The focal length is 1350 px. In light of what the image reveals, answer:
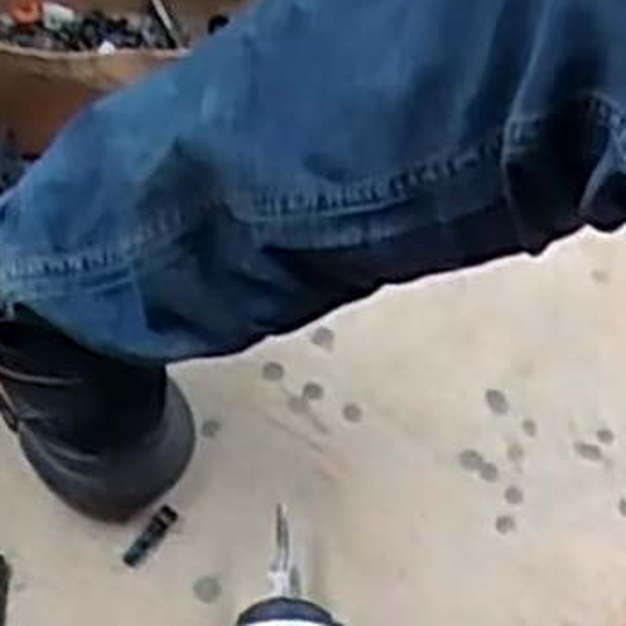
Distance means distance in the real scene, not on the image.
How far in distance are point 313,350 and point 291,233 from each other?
0.241 m

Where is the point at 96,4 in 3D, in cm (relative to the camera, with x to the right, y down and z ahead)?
(-14.5, -20.7, 90.2)

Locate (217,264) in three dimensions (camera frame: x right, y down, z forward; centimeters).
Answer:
(-4.2, -2.1, 59.2)

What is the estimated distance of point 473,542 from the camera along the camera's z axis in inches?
28.62

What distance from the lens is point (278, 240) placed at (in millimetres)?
546

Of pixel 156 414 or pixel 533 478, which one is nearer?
pixel 156 414

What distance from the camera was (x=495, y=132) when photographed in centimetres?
47.5

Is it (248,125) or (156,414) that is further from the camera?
(156,414)

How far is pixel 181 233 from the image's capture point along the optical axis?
58.6 centimetres

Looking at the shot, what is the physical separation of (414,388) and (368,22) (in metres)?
0.302

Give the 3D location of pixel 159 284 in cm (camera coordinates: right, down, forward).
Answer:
(-6.8, -1.3, 59.9)

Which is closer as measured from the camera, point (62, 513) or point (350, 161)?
point (350, 161)

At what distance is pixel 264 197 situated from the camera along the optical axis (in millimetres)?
549

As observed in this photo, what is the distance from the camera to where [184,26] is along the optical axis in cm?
90.1

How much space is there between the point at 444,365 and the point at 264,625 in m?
0.212

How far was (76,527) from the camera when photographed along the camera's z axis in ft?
2.333

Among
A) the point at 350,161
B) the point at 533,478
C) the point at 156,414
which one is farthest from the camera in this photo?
the point at 533,478

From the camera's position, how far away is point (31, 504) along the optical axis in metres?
0.716

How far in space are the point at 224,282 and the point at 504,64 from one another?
7.26 inches

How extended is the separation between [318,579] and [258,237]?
0.739ft

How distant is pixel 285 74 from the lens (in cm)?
54.5

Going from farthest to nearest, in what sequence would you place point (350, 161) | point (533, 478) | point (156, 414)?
point (533, 478), point (156, 414), point (350, 161)

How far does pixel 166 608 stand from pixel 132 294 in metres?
0.181
